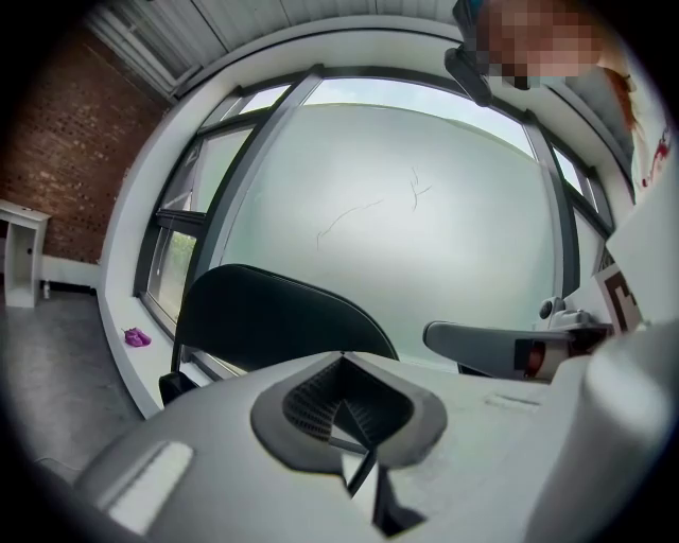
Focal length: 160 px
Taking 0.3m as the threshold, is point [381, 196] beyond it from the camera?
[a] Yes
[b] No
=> a
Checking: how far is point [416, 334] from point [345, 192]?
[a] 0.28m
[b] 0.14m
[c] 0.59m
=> c
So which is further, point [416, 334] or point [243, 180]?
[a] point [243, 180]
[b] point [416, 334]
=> a
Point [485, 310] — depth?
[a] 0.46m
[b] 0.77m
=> a
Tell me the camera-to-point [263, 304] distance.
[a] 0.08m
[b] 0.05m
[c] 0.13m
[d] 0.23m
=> d
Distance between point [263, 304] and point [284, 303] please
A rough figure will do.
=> 0.04m
